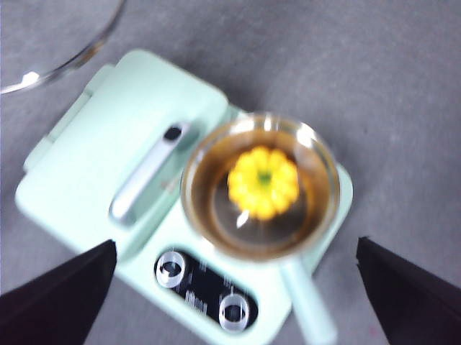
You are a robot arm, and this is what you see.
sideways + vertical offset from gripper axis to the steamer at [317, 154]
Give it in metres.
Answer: right 0.077, down 0.025
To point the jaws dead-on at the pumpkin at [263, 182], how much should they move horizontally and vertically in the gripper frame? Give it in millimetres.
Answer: right 29, down 65
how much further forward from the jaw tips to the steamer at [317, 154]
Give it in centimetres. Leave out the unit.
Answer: 19.3
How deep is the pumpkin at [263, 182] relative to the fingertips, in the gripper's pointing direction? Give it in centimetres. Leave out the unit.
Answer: 21.8
